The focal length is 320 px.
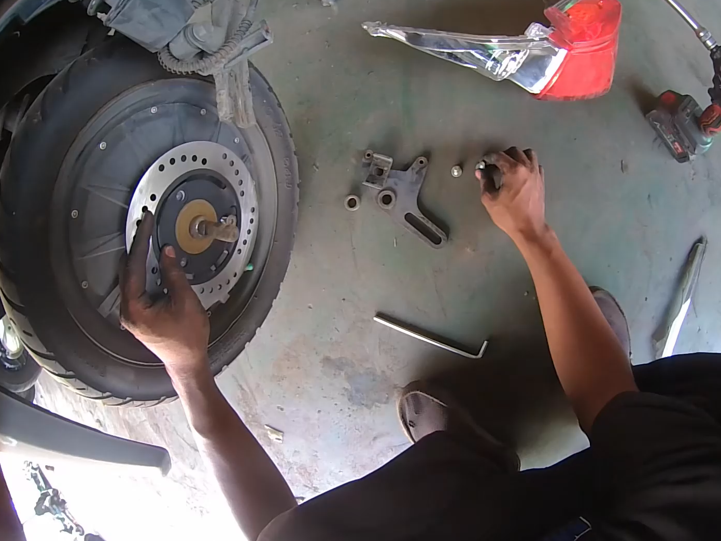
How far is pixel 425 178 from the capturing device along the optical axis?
448mm

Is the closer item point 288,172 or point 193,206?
point 193,206

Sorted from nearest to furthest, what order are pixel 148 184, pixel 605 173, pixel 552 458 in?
pixel 148 184 < pixel 605 173 < pixel 552 458

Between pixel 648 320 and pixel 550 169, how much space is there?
29.6 cm

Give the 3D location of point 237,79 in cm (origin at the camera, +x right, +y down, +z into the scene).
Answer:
(-12.0, -17.7, 24.5)

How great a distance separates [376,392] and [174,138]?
47.5 cm

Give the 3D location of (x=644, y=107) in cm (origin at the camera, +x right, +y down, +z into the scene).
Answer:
(42.9, -26.5, 30.1)

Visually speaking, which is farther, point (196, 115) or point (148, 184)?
point (196, 115)

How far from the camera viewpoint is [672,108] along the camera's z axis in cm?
24.3

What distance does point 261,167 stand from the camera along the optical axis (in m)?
0.410

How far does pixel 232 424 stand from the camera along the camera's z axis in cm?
28.3

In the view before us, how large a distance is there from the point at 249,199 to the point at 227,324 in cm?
16.9

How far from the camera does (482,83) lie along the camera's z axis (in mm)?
398

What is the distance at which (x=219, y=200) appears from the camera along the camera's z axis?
1.050 ft

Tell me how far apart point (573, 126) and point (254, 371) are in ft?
2.295

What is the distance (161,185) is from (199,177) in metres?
0.050

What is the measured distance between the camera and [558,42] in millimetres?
252

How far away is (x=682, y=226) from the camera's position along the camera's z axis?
31.2 centimetres

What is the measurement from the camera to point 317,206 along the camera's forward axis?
0.505 metres

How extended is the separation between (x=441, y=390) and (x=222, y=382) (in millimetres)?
449

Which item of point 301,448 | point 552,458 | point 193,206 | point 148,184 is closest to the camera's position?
point 148,184

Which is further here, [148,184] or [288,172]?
[288,172]

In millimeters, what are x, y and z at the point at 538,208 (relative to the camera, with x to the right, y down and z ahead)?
(219, -80, 349)
